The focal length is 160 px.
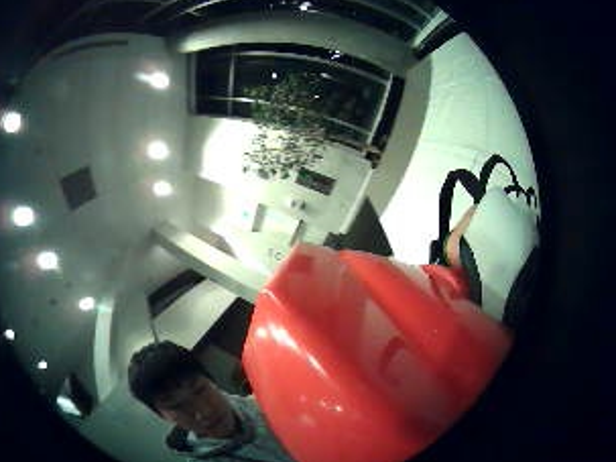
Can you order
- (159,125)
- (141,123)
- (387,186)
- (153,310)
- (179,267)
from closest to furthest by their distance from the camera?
(387,186)
(141,123)
(159,125)
(153,310)
(179,267)

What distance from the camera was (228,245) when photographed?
4.288 meters

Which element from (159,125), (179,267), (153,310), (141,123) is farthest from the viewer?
(179,267)

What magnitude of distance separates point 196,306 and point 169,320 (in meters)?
0.882

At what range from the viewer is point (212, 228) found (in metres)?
4.133

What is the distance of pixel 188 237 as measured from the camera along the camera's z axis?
3126 millimetres

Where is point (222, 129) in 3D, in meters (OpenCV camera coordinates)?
(-1.720, -2.201, 2.614)

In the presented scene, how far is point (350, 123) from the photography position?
2548mm

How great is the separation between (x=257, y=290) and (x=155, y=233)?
304.8 cm

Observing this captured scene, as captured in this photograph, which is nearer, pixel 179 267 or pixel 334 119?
pixel 334 119

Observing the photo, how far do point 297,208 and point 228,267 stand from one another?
78.06 inches

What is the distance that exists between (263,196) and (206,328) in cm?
380.8

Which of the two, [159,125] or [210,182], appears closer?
[159,125]

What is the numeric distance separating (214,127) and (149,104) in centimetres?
151.4

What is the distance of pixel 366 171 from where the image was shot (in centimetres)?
269.0

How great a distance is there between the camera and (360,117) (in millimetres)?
2471

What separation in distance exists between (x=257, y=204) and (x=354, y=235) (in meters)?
2.217

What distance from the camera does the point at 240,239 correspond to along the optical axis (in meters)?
4.110

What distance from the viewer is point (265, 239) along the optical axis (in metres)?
3.971

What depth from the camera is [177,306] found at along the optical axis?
3.212 metres

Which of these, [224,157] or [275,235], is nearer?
[224,157]

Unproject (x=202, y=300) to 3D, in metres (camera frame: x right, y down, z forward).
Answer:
(-2.974, 2.126, 3.726)

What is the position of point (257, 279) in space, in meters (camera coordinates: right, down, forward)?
(-1.050, 1.068, 3.192)
